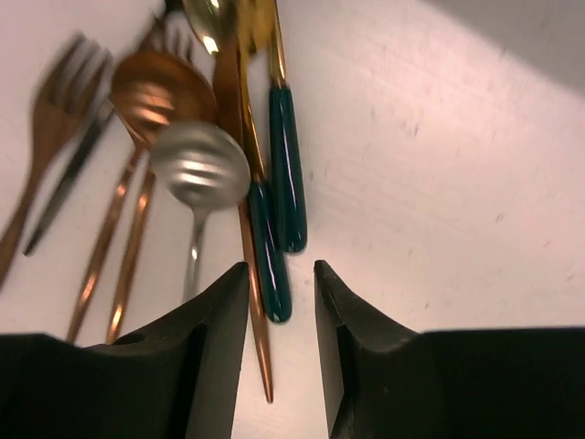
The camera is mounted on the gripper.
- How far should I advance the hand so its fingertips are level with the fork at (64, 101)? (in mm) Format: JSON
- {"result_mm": 76}
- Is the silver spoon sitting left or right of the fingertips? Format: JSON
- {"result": "left"}
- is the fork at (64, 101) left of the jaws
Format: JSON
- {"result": true}
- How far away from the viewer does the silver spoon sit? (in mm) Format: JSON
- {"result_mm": 164}
